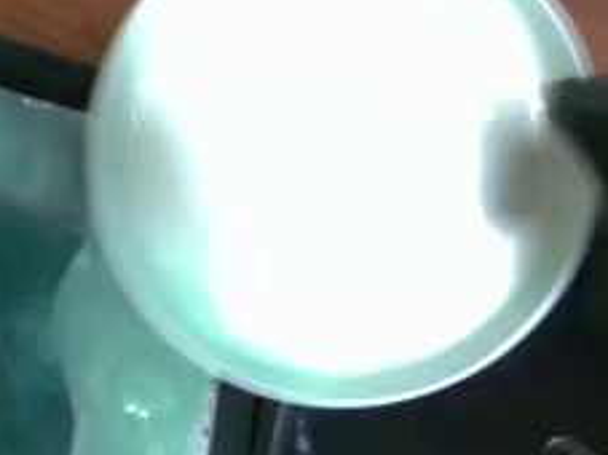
Input: Which of the surface at (36, 258) and the surface at (172, 103) is at the front, depth-wise?
Output: surface at (172, 103)
Input: How far is the surface at (36, 258) located from the surface at (172, 103), in centimetres?
Output: 12.6
Input: Range to the surface at (92, 341), in centimetres?
Output: 38.7
Input: Compute the depth of the surface at (585, 413) in camera coordinates. Use centimetres.
Output: 49.1
Input: What depth would a depth sensor at the camera report for the surface at (547, 140), in centimetres?
Output: 31.9
Input: Estimate the real-world distance between the surface at (239, 57) and the surface at (92, 341). Use centimetres.
Output: 15.5
Input: How far is the surface at (547, 140) to the surface at (585, 413), in centimetres?
Output: 22.5
Input: Find the depth of the surface at (239, 57). Use centimetres.
Output: 30.6
